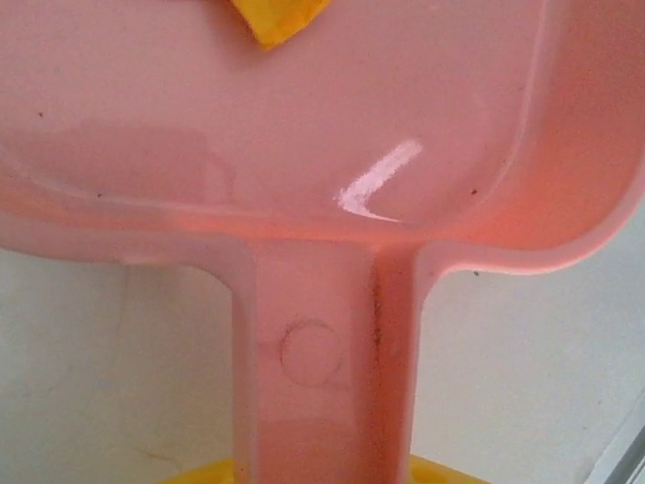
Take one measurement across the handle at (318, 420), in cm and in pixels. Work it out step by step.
Physical size ≈ 2.6 cm
Endpoints: (234, 420), (411, 421)
Apparent size = sqrt((411 - 234)^2 + (421 - 420)^2) = 177 px
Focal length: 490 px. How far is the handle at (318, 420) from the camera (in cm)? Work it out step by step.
Distance = focal length * physical size / apparent size = 490 * 2.6 / 177 = 7.2 cm
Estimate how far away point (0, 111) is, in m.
0.086
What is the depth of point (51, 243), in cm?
6.1
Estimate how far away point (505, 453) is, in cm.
12.7
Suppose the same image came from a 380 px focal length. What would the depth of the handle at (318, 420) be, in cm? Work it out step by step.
Distance = focal length * physical size / apparent size = 380 * 2.6 / 177 = 5.6 cm
